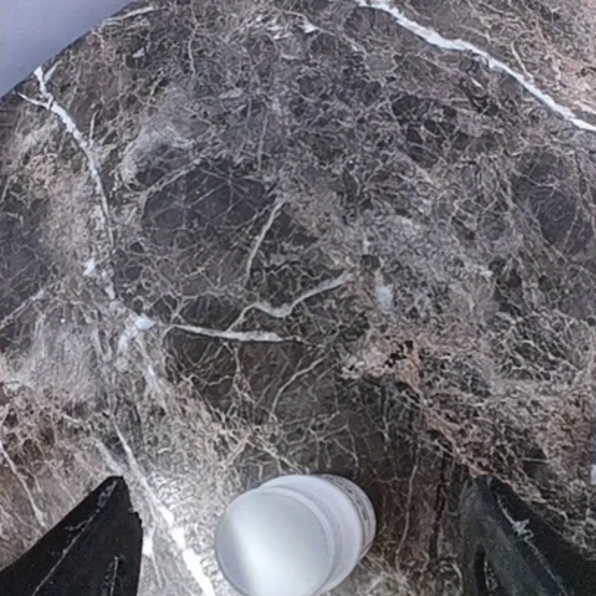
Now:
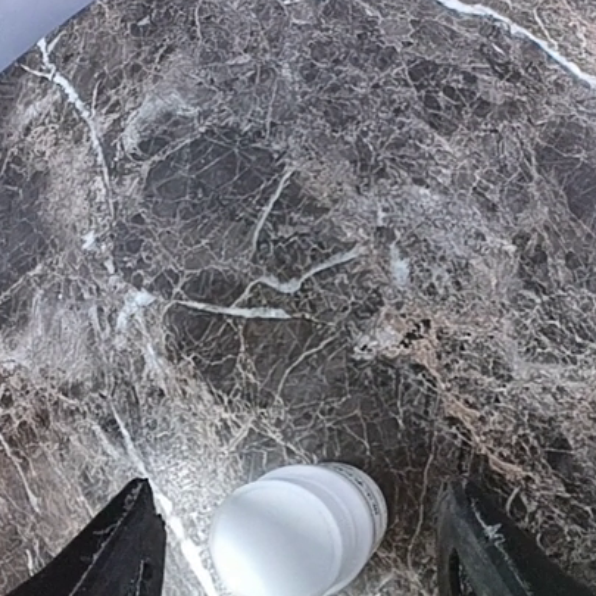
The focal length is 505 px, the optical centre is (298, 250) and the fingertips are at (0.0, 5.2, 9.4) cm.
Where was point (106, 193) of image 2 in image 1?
[105, 222]
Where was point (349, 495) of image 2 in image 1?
[340, 502]
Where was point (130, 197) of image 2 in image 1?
[128, 226]
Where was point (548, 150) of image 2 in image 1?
[523, 180]
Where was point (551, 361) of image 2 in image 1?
[525, 377]
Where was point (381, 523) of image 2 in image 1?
[370, 529]
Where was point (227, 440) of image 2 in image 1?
[225, 455]
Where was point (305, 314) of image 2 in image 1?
[296, 337]
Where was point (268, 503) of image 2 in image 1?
[266, 510]
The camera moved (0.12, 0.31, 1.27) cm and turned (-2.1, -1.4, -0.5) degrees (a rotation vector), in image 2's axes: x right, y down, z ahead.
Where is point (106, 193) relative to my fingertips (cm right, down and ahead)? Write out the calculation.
In image 1: (105, 222)
Lens distortion: small
With the camera's turn undone = (105, 222) rotated by (2.1, 1.4, 0.5) degrees = (119, 202)
Parallax in x = 119 - 106 = 13 px
Pixels from centre = 119 - 298 = -179 px
Depth = (focal length * move right - pixels from centre * move ahead) / parallax = (505 * 0.12 - (-179) * 1.27) / 13 = (60.6 - (-227.33)) / 13 = 287.93 / 13 = 22.1 cm
Right of the camera ≈ -8.9 cm
Down from the camera ≈ -2.6 cm
From the fingertips = (right, down, depth) - fingertips = (-8.9, -2.6, 22.1) - (0.0, 5.2, 9.4) = (-8.9, -7.8, 12.7) cm
Between the fingers? no
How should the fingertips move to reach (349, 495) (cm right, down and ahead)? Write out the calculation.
In image 1: (340, 502)
Lens distortion: too large to triangulate
Depth ≈ 10.4 cm
Right of the camera ≈ 1.1 cm
Down from the camera ≈ 5.5 cm
From the fingertips = (right, down, depth) - fingertips = (1.1, 5.5, 10.4) - (0.0, 5.2, 9.4) = (1.1, 0.3, 1.0) cm
Between the fingers? maybe
